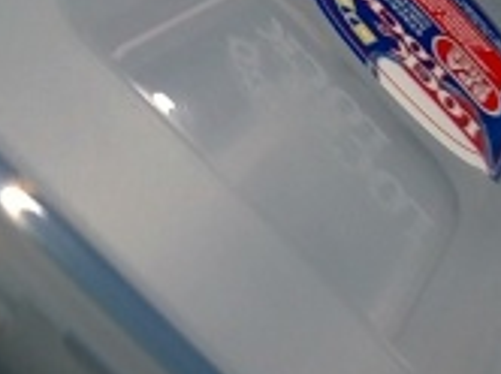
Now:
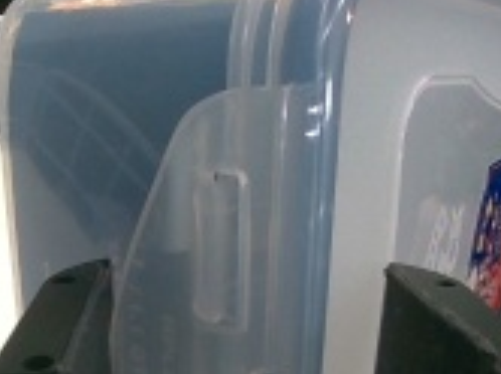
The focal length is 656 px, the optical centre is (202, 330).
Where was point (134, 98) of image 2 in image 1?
out of view
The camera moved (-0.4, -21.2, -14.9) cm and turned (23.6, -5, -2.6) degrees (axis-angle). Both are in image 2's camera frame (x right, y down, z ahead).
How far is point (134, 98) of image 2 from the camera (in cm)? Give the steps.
Match in image 1: out of view, so can't triangulate
Depth: about 12.4 cm
